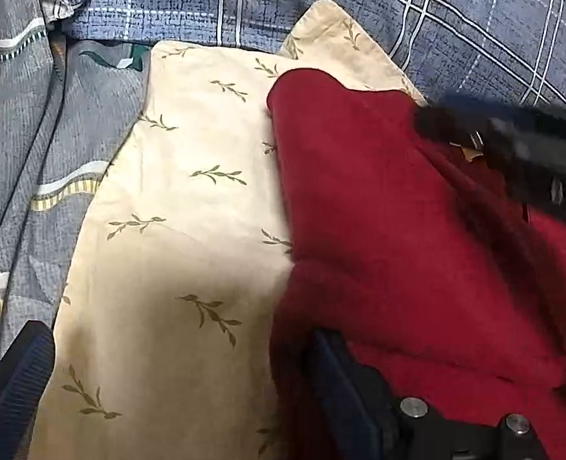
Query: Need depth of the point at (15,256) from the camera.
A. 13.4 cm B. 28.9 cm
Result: A
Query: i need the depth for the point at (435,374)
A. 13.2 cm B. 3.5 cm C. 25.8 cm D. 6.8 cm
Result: A
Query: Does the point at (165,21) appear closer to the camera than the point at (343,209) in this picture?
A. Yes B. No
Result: B
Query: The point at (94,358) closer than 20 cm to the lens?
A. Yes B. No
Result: A
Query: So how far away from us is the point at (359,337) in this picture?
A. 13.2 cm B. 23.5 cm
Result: A
